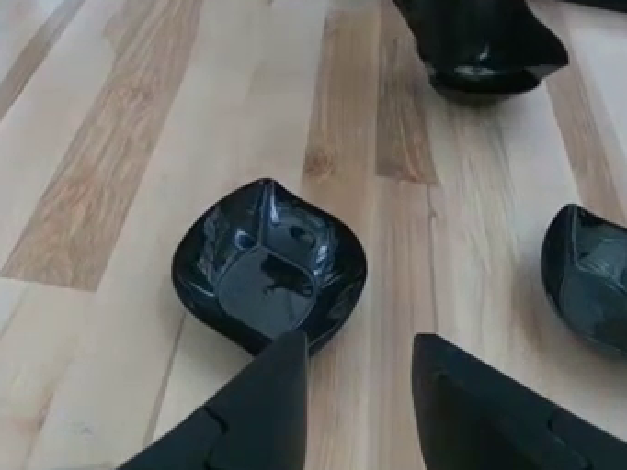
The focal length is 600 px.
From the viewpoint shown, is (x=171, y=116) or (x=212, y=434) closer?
(x=212, y=434)

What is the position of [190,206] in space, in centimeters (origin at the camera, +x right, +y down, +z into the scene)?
(-6.7, -1.5, 32.5)

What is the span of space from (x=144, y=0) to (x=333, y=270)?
29.2cm

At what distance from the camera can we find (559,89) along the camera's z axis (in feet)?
1.53

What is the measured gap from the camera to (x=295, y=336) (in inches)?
4.08

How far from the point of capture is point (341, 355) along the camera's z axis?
0.911ft

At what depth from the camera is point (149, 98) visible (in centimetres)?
38.0

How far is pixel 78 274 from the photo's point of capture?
0.28m

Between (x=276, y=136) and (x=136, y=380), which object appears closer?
(x=136, y=380)

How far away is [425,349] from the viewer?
0.10m

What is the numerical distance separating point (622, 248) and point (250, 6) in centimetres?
32.3

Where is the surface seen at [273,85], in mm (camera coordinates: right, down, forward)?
(-28, -102, 410)

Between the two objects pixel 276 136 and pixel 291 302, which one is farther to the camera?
pixel 276 136

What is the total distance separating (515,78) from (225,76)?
7.69 inches

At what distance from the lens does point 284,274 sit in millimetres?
288

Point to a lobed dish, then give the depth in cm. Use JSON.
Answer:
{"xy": [271, 265], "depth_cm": 28.8}

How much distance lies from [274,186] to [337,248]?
0.156ft

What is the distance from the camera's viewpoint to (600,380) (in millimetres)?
291
